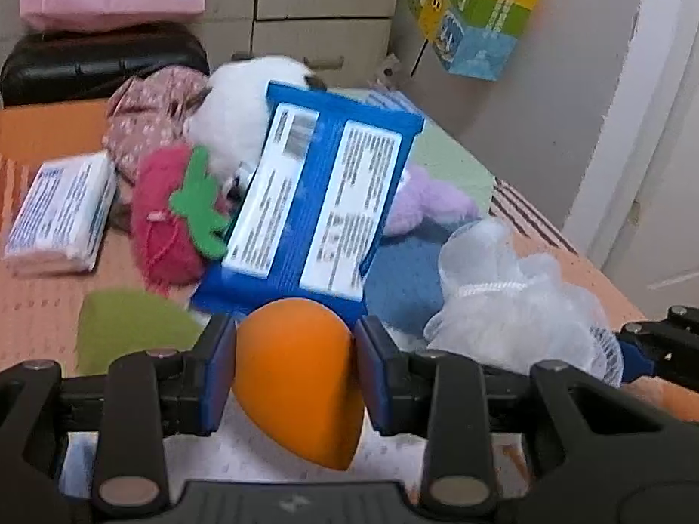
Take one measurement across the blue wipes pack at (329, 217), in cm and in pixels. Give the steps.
Real size ≈ 6.6 cm
Edge pixels: (246, 192), (381, 233)
Size in pixels = √((381 - 246)² + (233 - 192)²) = 141 px
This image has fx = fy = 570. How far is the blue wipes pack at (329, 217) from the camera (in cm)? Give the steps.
Depth = focal length · real size / size in pixels = 570 · 6.6 / 141 = 26.7 cm
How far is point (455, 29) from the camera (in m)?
0.864
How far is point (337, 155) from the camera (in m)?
0.274
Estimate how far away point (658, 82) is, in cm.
69.0
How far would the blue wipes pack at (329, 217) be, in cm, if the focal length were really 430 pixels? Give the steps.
Depth = focal length · real size / size in pixels = 430 · 6.6 / 141 = 20.1 cm
